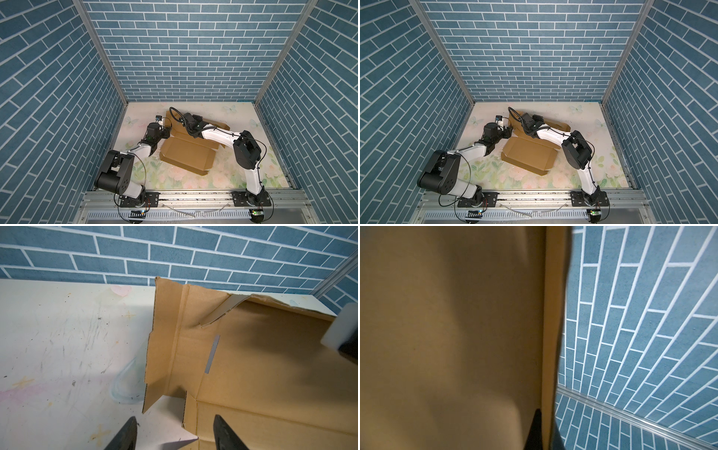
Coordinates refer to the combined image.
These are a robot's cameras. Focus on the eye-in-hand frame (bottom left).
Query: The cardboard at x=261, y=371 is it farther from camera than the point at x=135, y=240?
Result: No.
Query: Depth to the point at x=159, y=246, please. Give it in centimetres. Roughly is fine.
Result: 33cm.
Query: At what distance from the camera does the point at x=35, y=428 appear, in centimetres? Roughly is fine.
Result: 16cm.
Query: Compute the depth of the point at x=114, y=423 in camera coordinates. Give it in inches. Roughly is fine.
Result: 7in.
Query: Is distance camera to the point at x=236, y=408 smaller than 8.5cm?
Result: No.
